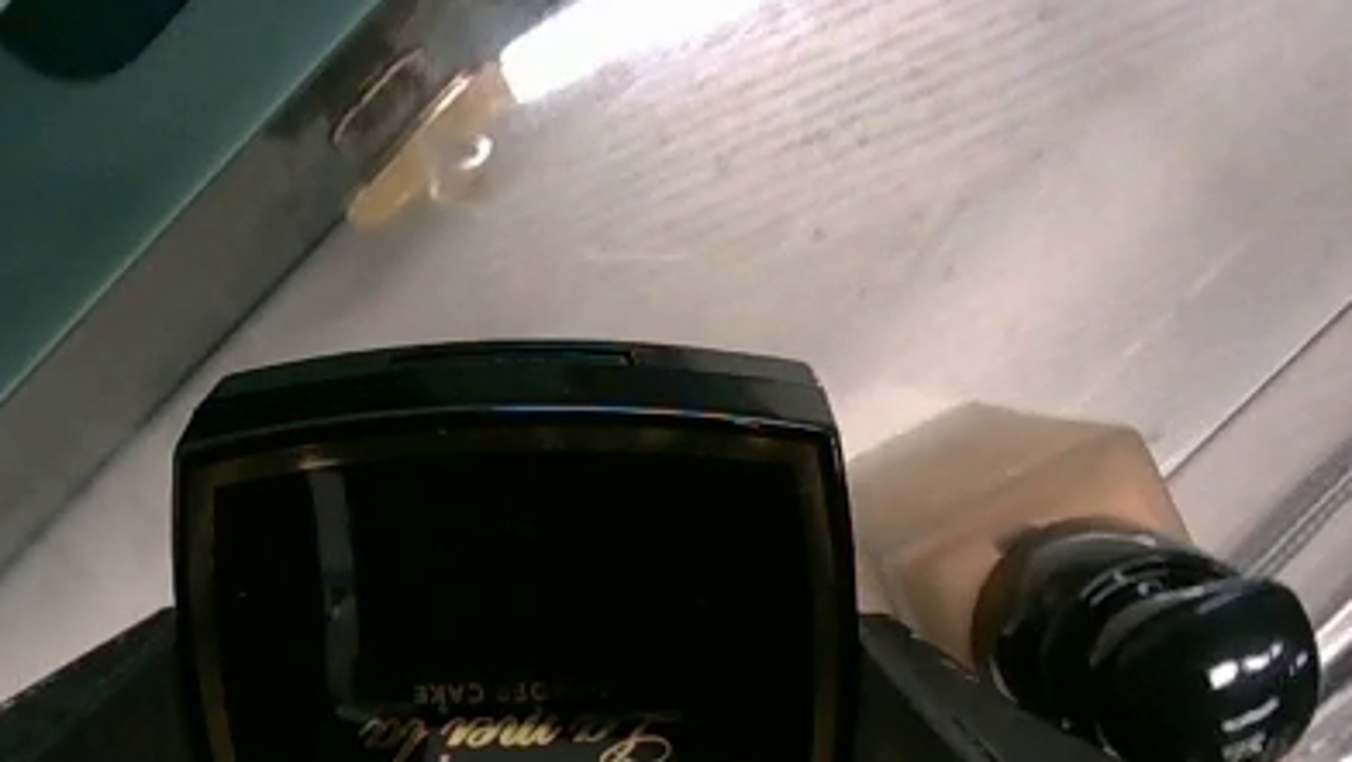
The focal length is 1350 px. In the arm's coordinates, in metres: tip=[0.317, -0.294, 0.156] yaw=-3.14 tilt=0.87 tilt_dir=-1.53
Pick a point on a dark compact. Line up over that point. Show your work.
Dark compact: pixel (519, 594)
Going straight down, the gripper lands at: (549, 641)
Error right in the image ≈ -0.001 m
Error up in the image ≈ 0.008 m
Image right, in the arm's axes = (cos(yaw), sin(yaw)) = (cos(-3.14), sin(-3.14)) = (-1.000, -0.002)
Image up, in the arm's axes = (-sin(yaw), cos(yaw)) = (0.002, -1.000)
Move = error right × image right + error up × image up = -0.001 × (-1.000, -0.002) + 0.008 × (0.002, -1.000) = (0.001, -0.008) m
Goal = tip + move = (0.317, -0.294) + (0.001, -0.008) = (0.318, -0.302) m
Distance to move = √(0.001² + (-0.008)²) = 0.008 m
Lined up before moving (within 0.02 m)? 0.008 < 0.02, so yes
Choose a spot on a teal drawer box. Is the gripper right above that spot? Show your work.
Teal drawer box: pixel (167, 115)
Going straight down, the gripper lands at: (549, 641)
Error right in the image ≈ -0.063 m
Error up in the image ≈ 0.073 m
Image right, in the arm's axes = (cos(yaw), sin(yaw)) = (cos(-3.14), sin(-3.14)) = (-1.000, -0.002)
Image up, in the arm's axes = (-sin(yaw), cos(yaw)) = (0.002, -1.000)
Move = error right × image right + error up × image up = -0.063 × (-1.000, -0.002) + 0.073 × (0.002, -1.000) = (0.063, -0.073) m
Goal = tip + move = (0.317, -0.294) + (0.063, -0.073) = (0.380, -0.367) m
Distance to move = √(0.063² + (-0.073)²) = 0.096 m
Lined up (within 0.02 m)? 0.096 ≥ 0.02, so no
